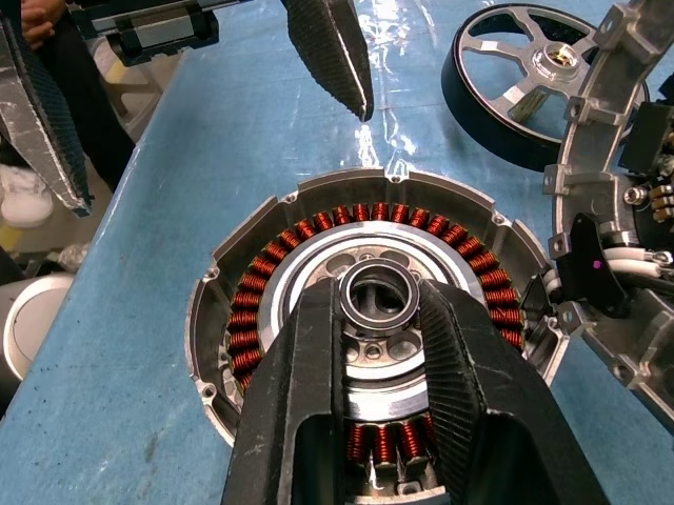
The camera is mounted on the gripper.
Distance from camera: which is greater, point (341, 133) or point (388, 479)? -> point (341, 133)
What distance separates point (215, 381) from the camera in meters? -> 0.101 m
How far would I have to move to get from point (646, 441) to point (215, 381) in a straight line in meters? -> 0.121 m
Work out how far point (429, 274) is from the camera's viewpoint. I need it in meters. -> 0.110 m
